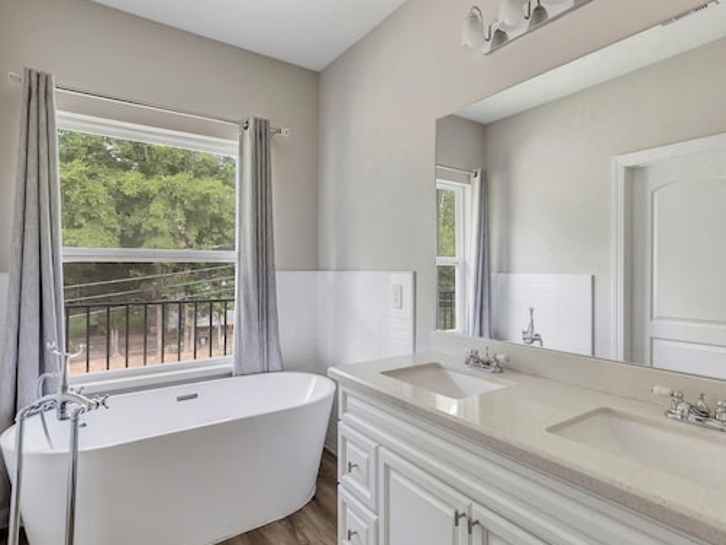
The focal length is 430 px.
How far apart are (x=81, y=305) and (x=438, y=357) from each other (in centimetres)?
208

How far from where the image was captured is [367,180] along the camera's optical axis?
2687 millimetres

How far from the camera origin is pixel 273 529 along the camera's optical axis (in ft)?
7.20

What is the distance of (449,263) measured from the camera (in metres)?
2.04

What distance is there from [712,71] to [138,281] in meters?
2.94

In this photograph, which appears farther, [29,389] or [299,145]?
[299,145]

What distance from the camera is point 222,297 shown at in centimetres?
304

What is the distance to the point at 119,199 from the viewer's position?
2729mm

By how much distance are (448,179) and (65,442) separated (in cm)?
220

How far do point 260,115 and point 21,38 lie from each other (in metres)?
1.25

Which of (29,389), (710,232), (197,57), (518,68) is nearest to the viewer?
(710,232)

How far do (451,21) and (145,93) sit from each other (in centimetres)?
184

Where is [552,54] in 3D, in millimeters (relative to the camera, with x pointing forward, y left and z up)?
(1539, -711, 815)

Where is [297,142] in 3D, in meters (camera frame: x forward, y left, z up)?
(3.18, 0.46, 0.94)

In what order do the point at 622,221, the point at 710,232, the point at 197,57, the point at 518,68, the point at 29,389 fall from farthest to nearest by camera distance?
the point at 197,57
the point at 29,389
the point at 518,68
the point at 622,221
the point at 710,232

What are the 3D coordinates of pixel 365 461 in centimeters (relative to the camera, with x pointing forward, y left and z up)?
(159, -2, -68)

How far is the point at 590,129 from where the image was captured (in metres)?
1.45

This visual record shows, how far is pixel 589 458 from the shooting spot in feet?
2.88

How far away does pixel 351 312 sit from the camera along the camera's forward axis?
2.85 metres

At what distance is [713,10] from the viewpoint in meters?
1.10

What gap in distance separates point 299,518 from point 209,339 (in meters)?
1.31

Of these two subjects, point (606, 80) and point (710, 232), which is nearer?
point (710, 232)
